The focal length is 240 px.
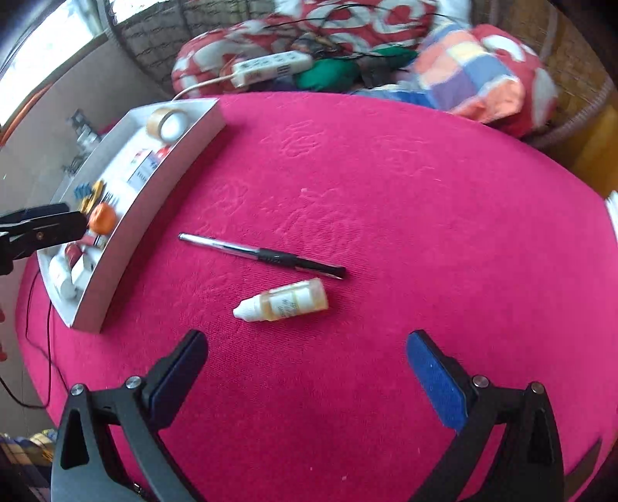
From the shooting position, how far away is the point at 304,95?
25.9cm

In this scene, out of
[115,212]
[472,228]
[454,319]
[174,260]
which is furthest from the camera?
[115,212]

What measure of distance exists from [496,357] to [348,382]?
112mm

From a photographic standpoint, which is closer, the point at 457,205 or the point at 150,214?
the point at 457,205

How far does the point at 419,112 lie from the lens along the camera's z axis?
0.726ft

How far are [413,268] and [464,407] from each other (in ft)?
0.375

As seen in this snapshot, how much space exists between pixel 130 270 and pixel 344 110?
29.1cm

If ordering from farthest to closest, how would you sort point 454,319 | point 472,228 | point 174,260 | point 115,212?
point 115,212, point 174,260, point 472,228, point 454,319

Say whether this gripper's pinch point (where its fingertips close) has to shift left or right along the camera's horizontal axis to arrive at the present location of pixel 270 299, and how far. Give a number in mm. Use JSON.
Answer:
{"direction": "left", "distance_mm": 23}

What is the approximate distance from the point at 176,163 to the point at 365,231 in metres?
0.198

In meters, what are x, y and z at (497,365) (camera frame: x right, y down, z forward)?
(0.138, 0.077, 0.118)

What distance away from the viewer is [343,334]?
0.148m

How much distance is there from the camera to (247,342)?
0.154m

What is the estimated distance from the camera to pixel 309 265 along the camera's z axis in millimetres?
162

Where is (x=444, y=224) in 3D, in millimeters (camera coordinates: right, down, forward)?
(110, -29, 166)

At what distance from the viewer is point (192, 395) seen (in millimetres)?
143

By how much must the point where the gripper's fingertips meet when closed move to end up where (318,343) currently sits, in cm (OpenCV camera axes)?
(0.7, 1.7, 1.9)

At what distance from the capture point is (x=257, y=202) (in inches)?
7.79

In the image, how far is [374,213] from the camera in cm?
17.8

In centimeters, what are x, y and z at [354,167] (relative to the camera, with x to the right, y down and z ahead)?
(4.2, -8.2, 19.8)

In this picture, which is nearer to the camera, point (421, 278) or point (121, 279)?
point (421, 278)

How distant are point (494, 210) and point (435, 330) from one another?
12.7 cm

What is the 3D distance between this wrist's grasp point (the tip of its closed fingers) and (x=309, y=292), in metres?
0.021

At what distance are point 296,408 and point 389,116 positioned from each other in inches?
11.54

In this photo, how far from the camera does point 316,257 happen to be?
0.171 metres

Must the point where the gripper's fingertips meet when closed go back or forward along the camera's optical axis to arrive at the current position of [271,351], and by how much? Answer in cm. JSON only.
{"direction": "forward", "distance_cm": 2.1}

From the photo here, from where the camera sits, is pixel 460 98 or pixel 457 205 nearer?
pixel 457 205
